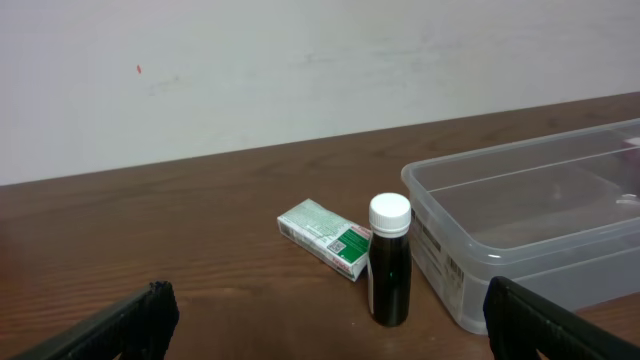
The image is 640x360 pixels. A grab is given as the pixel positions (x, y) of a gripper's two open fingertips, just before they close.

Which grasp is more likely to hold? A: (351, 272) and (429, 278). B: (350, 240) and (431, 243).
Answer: B

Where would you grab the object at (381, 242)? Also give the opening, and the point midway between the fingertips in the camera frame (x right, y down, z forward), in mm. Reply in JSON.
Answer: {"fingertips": [[356, 238], [424, 240]], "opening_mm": 50, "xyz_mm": [50, 44, 243]}

